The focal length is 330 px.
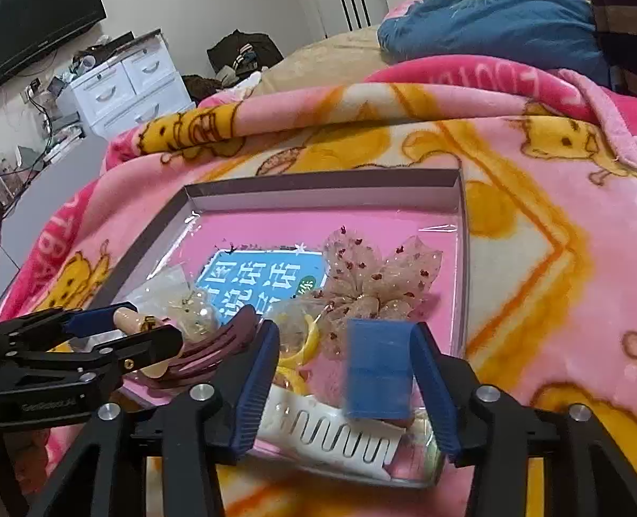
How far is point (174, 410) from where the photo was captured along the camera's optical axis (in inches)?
2.78

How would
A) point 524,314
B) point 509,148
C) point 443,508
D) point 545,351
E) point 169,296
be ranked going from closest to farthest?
point 443,508 < point 545,351 < point 524,314 < point 169,296 < point 509,148

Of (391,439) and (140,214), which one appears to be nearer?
(391,439)

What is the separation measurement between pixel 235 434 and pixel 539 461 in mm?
154

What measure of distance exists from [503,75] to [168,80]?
1.523 meters

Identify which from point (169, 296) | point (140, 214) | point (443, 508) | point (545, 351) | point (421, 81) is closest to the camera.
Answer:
point (443, 508)

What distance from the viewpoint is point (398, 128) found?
36.6 cm

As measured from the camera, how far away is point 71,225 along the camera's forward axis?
414 mm

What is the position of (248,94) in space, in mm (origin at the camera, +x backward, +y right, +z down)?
(-760, -189, -421)

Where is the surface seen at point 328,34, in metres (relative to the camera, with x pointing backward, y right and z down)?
(-2.758, 0.057, -2.267)

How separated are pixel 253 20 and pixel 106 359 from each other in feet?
9.204

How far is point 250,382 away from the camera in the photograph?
8.7 centimetres

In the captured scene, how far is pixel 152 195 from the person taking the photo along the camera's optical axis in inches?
18.07

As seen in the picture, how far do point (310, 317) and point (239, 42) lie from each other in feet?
7.460

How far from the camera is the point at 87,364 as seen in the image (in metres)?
0.116

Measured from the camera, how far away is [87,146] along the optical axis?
3.225 feet

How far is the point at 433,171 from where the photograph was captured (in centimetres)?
24.8

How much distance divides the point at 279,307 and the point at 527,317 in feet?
0.526

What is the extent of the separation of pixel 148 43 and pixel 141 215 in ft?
4.271

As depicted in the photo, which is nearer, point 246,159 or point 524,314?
point 524,314

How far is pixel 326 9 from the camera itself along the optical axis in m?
2.533

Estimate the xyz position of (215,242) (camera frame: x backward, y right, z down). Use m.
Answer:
(-0.322, -0.105, -0.016)

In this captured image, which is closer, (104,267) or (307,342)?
(307,342)
